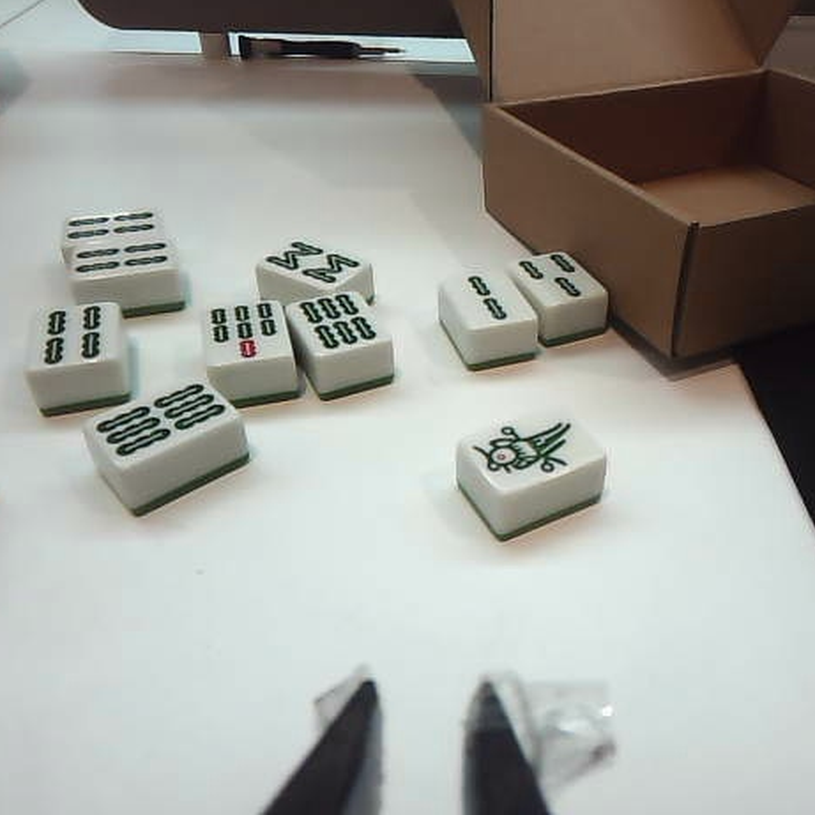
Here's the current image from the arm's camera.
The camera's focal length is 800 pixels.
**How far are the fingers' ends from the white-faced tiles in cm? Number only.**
16.7

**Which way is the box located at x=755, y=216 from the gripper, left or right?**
right

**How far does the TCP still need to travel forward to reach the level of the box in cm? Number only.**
23.7

